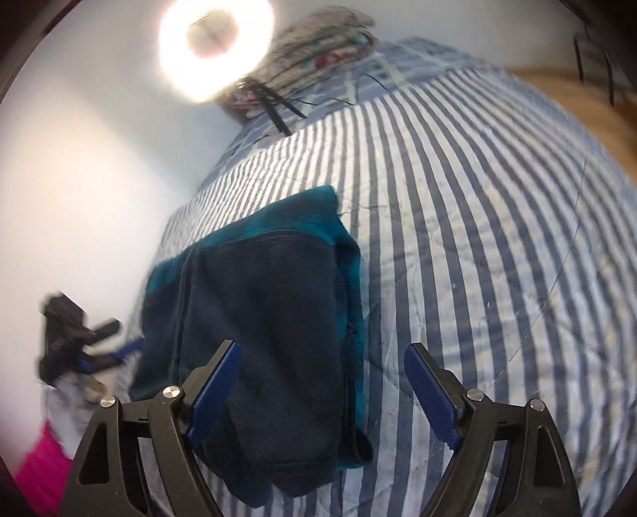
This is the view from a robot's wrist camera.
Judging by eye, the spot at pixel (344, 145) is 0.349 m from the camera.
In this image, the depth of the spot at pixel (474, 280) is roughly 0.155 m.
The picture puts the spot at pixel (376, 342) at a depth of 0.177 m.
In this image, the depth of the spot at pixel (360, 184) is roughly 0.276 m.
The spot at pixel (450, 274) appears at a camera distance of 0.169 m.
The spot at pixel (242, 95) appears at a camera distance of 0.852 m.
